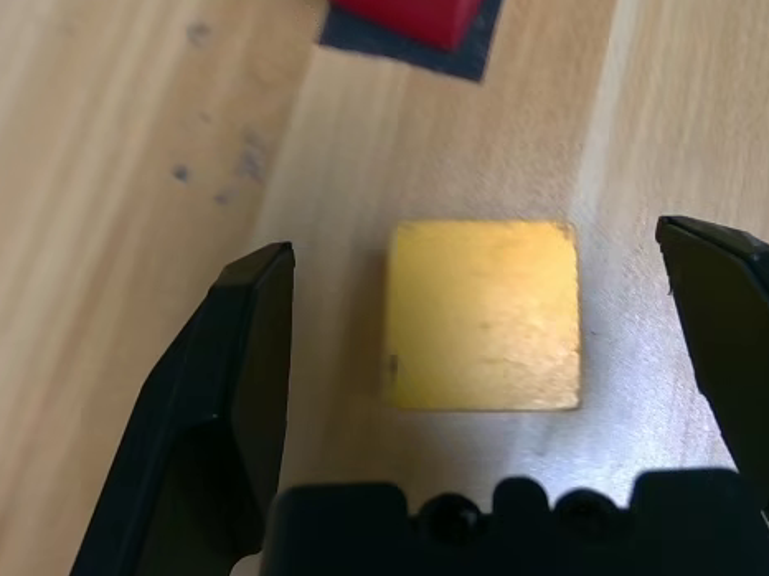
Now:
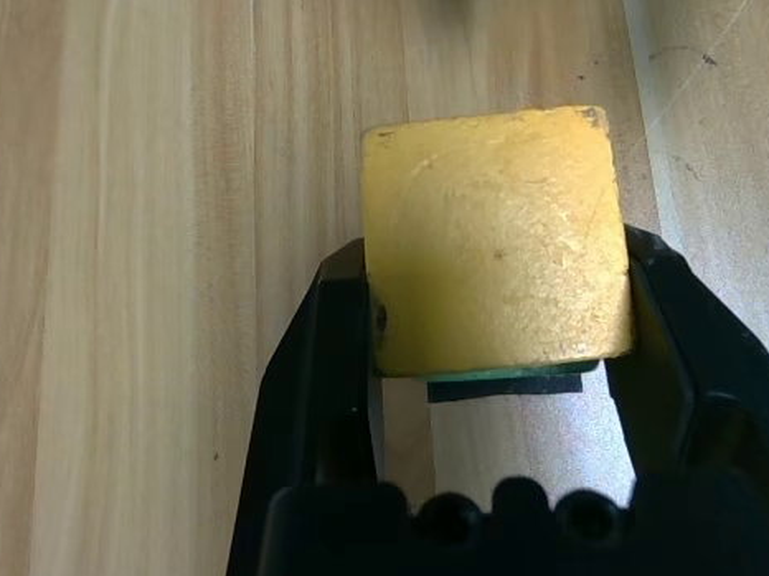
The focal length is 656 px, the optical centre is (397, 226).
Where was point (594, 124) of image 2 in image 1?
moved
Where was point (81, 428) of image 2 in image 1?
out of view
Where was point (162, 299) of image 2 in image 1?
out of view
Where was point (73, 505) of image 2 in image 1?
out of view
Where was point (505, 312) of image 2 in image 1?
moved
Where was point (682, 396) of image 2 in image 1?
on the gripper
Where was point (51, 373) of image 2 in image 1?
out of view
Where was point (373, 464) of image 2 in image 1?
on the gripper
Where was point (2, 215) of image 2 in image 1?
out of view
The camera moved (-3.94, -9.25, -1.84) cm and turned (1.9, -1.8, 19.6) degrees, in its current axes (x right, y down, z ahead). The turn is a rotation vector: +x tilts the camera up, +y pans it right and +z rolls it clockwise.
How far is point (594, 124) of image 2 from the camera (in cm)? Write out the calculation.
In image 1: it moved, so can't triangulate
Estimated depth ≈ 10.6 cm
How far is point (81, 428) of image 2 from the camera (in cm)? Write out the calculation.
In image 1: out of view, so can't triangulate
Estimated depth ≈ 22.0 cm
